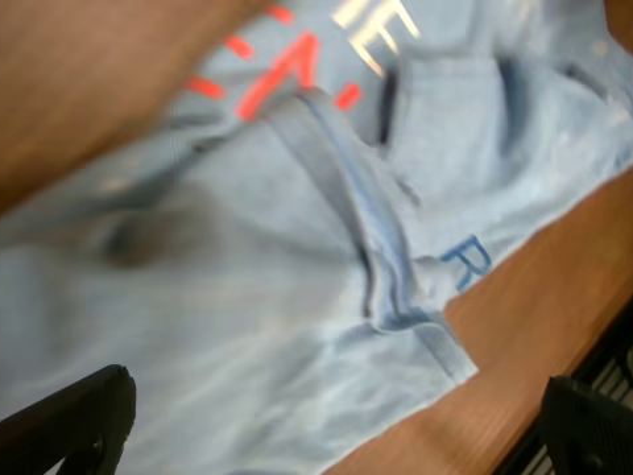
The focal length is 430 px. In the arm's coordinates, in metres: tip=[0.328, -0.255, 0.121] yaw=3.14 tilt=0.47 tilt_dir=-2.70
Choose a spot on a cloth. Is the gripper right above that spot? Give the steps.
Cloth: pixel (243, 261)
Spot straight below the gripper: (234, 255)
Gap right in the image ≈ 0.004 m
Gap up in the image ≈ -0.004 m
Image right, in the arm's axes = (cos(yaw), sin(yaw)) = (cos(3.14), sin(3.14)) = (-1.000, 0.002)
Image up, in the arm's axes = (-sin(yaw), cos(yaw)) = (-0.002, -1.000)
Move = gap right * image right + gap up * image up = 0.004 * (-1.000, 0.002) + (-0.004) * (-0.002, -1.000) = (-0.004, 0.004) m
Goal = tip + move = (0.328, -0.255) + (-0.004, 0.004) = (0.324, -0.251) m
Length of the move = sqrt((-0.004)^2 + 0.004^2) = 0.006 m
Lined up (within 0.02 m)? 0.006 < 0.02, so yes
